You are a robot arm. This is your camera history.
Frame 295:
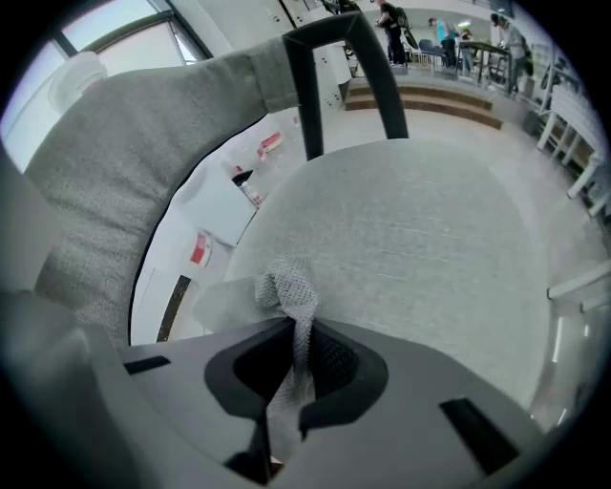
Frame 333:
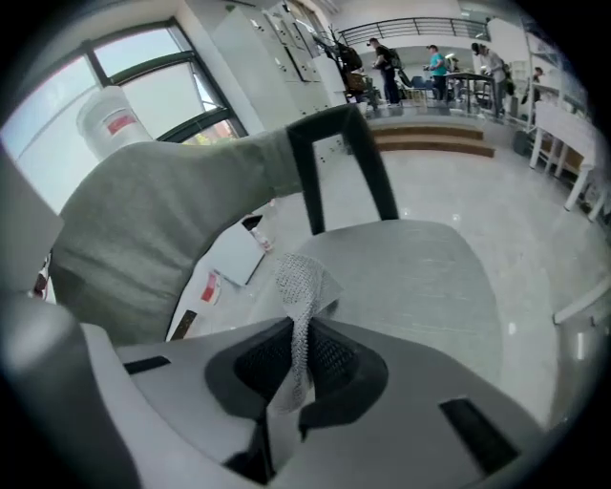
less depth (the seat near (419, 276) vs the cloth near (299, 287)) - the cloth
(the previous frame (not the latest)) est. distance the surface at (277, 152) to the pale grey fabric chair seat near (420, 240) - 1.272 m
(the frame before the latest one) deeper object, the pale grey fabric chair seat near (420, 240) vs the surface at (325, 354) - the pale grey fabric chair seat near (420, 240)
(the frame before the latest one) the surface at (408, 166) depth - 0.136 m
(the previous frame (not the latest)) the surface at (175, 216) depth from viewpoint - 0.541 m
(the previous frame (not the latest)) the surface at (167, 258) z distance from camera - 0.536 m
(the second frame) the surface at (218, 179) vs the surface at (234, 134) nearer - the surface at (218, 179)
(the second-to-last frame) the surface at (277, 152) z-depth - 1.057 m
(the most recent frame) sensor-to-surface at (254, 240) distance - 0.933 m
